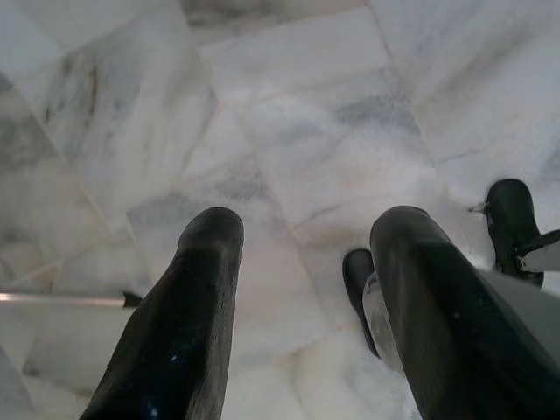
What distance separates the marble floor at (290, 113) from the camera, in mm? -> 587 mm
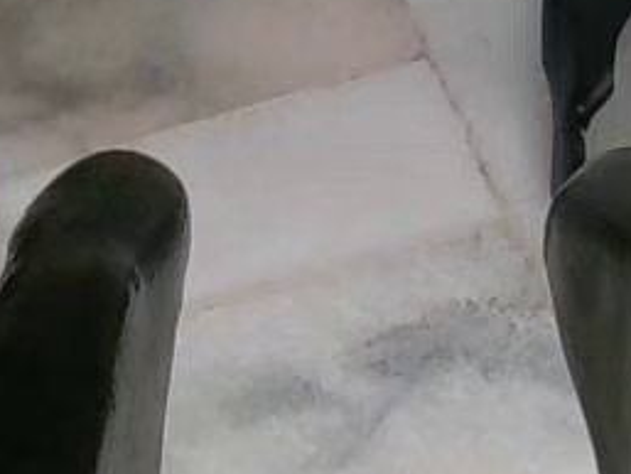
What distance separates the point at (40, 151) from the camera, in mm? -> 609 mm
